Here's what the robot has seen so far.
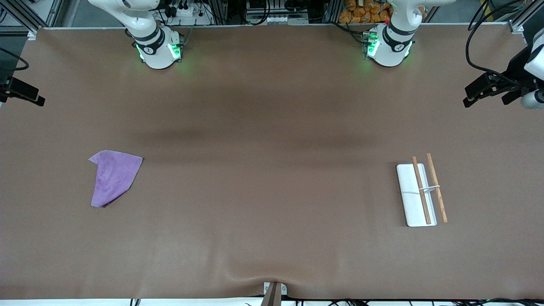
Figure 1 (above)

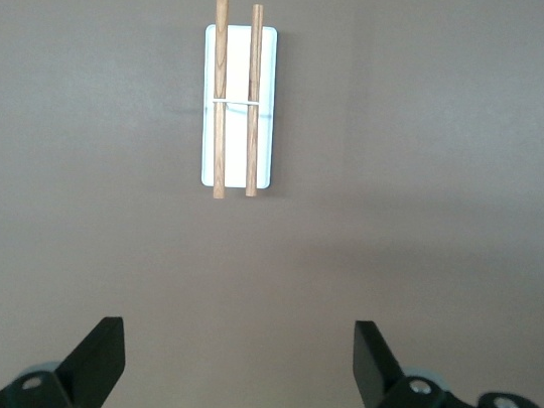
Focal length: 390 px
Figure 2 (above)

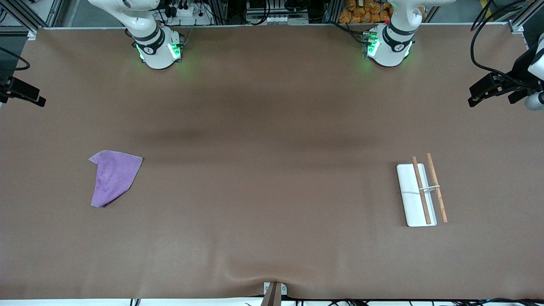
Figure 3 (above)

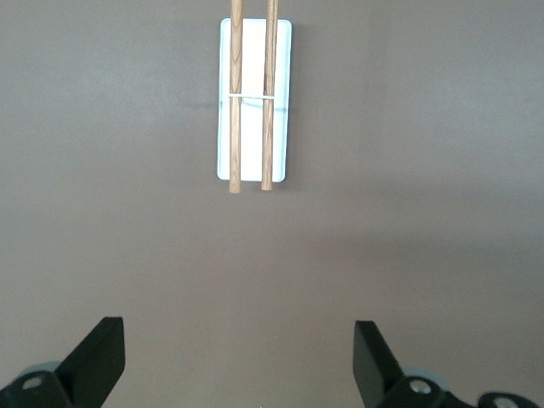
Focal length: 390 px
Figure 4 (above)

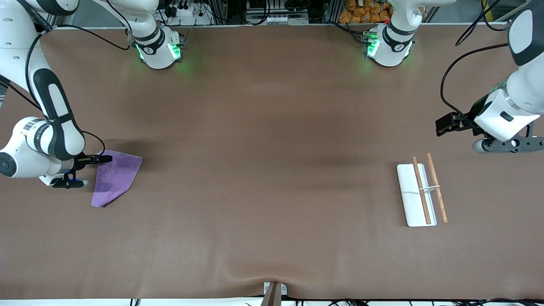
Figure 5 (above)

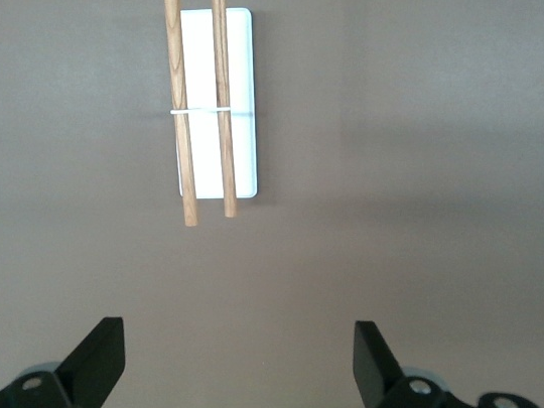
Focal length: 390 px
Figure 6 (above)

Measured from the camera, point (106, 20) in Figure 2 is 57.1 centimeters away.
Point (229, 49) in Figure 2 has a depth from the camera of 57.4 centimeters.
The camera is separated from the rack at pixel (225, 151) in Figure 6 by 42.2 centimeters.
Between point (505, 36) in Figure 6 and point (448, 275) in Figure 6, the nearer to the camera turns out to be point (505, 36) in Figure 6.
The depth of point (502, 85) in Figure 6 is 49.8 centimeters.
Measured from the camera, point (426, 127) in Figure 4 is 60.0 centimeters away.
